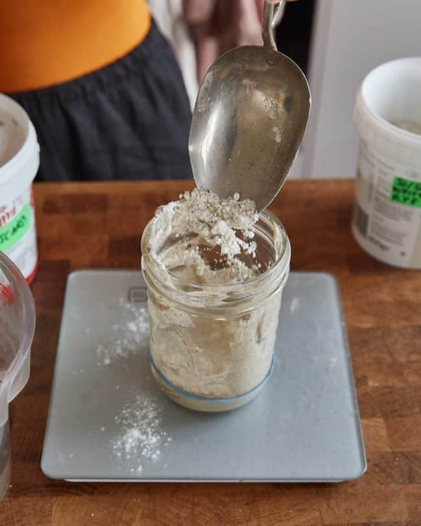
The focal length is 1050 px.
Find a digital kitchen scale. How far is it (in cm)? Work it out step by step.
Position in the image: (181, 438)
Edge pixels: (54, 389), (357, 407)
Size in the image = √((357 − 54)² + (407 − 389)²) = 304 px
Actual size ≈ 19.3 cm
Distance from the camera = focal length × actual size / size in the image = 1050 × 19.3 / 304 = 66.7 cm
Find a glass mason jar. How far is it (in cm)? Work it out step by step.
Position in the image: (216, 325)
Edge pixels: (182, 405), (264, 211)
Size in the image = √((264 − 182)² + (405 − 211)²) = 211 px
Actual size ≈ 12.7 cm
Distance from the camera = focal length × actual size / size in the image = 1050 × 12.7 / 211 = 63.2 cm
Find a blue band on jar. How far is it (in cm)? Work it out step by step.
Position in the image: (204, 398)
Edge pixels: (159, 377), (265, 382)
Size in the image = √((265 − 159)² + (382 − 377)²) = 106 px
Actual size ≈ 6.7 cm
Distance from the camera = focal length × actual size / size in the image = 1050 × 6.7 / 106 = 66.4 cm
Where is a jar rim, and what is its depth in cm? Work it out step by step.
Position in the image: (225, 288)
Edge pixels: (146, 280), (289, 262)
Size in the image = √((289 − 146)² + (280 − 262)²) = 144 px
Actual size ≈ 8.3 cm
Distance from the camera = focal length × actual size / size in the image = 1050 × 8.3 / 144 = 60.5 cm
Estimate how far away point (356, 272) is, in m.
0.772
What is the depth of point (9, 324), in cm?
65.4
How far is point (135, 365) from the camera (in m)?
0.698
